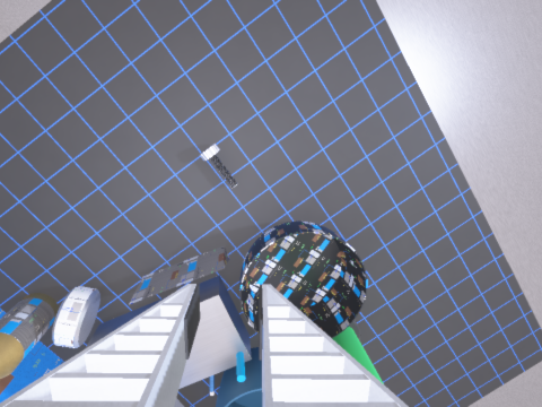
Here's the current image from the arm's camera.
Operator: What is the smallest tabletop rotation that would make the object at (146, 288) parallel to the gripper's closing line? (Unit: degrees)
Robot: Approx. 21°.
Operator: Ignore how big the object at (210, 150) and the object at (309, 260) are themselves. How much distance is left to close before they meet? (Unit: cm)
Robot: Approx. 8 cm.
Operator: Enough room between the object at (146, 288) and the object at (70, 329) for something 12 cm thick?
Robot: No.
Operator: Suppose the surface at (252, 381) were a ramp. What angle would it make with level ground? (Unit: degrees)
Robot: Approx. 88°.
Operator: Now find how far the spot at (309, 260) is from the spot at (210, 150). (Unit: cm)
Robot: Approx. 24 cm.
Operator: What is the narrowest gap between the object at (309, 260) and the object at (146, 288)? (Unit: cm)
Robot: Approx. 2 cm.
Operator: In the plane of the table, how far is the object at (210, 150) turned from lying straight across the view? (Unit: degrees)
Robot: Approx. 55°.
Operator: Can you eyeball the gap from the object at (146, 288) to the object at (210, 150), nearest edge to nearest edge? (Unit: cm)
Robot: Approx. 10 cm.
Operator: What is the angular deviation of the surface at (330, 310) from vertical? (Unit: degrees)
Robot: Approx. 11°.
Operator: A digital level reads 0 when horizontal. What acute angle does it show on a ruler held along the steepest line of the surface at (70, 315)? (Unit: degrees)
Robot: Approx. 36°.
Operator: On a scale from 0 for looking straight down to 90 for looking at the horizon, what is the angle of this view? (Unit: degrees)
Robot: Approx. 18°.
